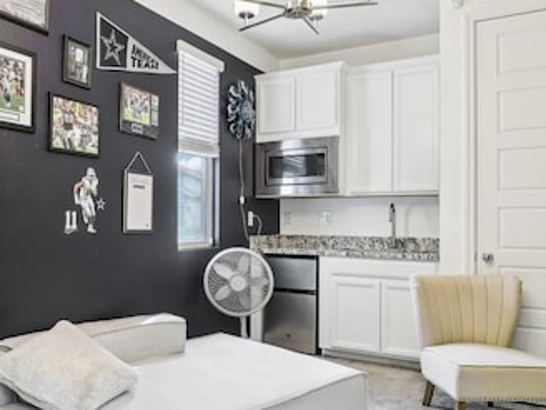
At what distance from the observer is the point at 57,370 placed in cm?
197

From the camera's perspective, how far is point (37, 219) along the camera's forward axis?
257 cm

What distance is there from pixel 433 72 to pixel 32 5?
10.1ft

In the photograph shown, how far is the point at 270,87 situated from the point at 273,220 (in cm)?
121

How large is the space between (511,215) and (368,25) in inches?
72.9

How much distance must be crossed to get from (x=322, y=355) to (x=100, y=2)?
10.4 ft

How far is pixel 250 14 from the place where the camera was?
7.97ft

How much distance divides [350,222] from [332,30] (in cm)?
164

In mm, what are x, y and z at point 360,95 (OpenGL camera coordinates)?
(693, 904, -4706)

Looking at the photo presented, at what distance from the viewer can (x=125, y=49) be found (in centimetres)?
322

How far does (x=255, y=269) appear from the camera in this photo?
345 cm

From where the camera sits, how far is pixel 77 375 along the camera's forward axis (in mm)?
1984

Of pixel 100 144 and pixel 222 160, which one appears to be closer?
pixel 100 144

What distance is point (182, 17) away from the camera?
149 inches

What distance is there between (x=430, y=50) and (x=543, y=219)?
188 cm

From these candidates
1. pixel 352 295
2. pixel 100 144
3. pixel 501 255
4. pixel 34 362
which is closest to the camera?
pixel 34 362

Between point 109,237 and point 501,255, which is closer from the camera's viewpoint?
point 109,237

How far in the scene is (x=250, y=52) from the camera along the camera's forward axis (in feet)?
15.6

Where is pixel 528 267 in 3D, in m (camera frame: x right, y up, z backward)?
(1.54, -0.39, -3.64)

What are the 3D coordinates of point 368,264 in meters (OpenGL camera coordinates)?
(0.72, -0.47, -4.39)

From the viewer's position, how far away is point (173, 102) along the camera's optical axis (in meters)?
3.69

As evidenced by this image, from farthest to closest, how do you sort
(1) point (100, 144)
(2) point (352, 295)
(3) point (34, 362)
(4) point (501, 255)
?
(2) point (352, 295)
(4) point (501, 255)
(1) point (100, 144)
(3) point (34, 362)

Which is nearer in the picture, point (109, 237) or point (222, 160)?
point (109, 237)
